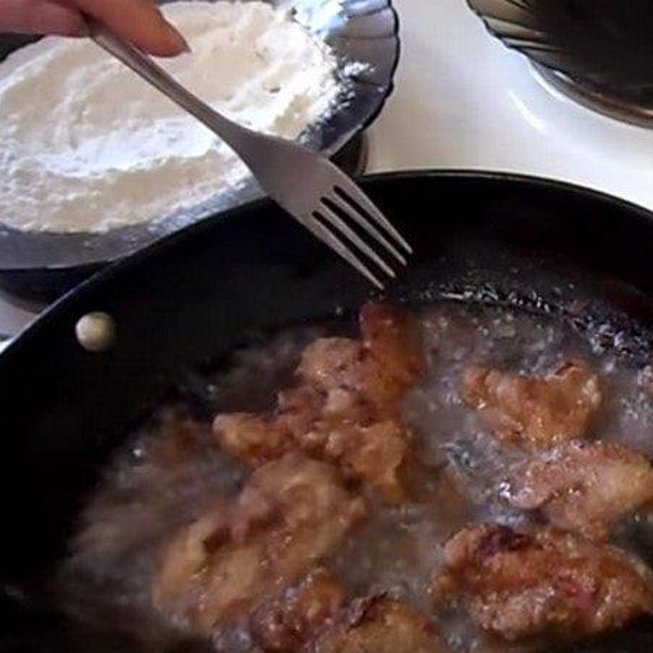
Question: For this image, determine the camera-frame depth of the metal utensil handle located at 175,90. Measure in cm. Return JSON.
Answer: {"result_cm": 78.8}

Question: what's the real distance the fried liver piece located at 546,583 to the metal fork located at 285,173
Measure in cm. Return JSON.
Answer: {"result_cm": 17.8}

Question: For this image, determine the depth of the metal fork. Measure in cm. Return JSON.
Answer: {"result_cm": 78.3}

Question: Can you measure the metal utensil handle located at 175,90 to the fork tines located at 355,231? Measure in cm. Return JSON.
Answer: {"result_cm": 7.9}

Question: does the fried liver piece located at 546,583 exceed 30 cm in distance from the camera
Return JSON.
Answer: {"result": true}

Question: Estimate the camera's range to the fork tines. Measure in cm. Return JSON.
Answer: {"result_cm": 78.3}

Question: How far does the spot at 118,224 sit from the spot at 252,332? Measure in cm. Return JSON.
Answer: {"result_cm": 6.2}

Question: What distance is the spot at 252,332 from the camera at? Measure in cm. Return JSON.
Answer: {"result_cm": 79.4}

